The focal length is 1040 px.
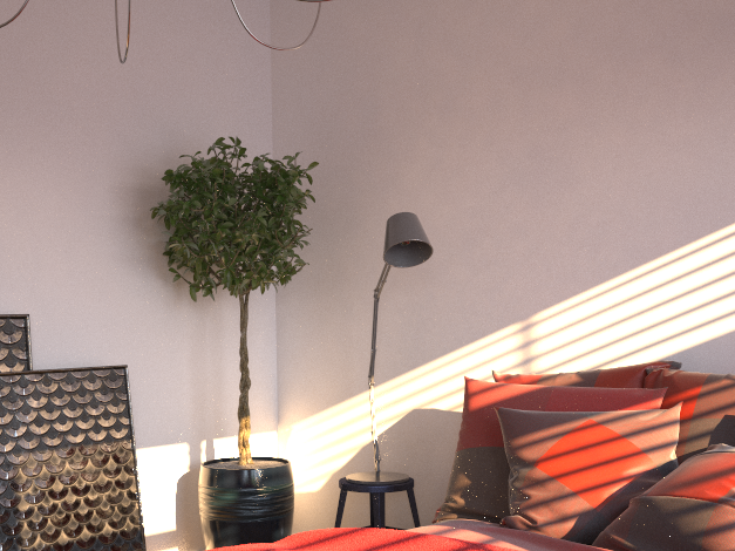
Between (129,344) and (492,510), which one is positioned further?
(129,344)

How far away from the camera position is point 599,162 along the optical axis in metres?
4.19

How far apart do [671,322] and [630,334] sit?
0.56ft

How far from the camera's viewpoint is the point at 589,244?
421 cm

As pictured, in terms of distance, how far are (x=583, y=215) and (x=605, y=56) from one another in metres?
0.61

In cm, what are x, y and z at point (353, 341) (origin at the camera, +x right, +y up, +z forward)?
(-7, -32, 502)

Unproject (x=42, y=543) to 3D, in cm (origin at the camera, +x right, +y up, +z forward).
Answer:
(-129, -106, 400)

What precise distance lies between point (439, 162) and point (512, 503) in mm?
1846

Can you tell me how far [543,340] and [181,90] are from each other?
2.07 meters

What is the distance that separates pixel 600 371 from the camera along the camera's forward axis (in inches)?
155

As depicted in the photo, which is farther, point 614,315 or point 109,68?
point 109,68

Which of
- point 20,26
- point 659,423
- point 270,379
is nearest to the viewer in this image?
point 659,423

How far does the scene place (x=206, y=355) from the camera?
16.4ft

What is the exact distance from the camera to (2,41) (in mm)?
4261

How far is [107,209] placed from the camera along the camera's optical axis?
15.1ft

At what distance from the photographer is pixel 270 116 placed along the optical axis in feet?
17.7

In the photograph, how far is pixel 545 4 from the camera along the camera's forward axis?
4.37 m

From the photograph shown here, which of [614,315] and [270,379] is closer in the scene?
[614,315]

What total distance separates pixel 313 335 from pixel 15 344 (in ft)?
5.14

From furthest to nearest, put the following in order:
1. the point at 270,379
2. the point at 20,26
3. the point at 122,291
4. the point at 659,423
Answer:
1. the point at 270,379
2. the point at 122,291
3. the point at 20,26
4. the point at 659,423

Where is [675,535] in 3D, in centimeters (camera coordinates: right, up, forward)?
(83, -70, 278)

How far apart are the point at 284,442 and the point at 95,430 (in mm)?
1282

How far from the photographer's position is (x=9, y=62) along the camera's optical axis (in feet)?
14.0
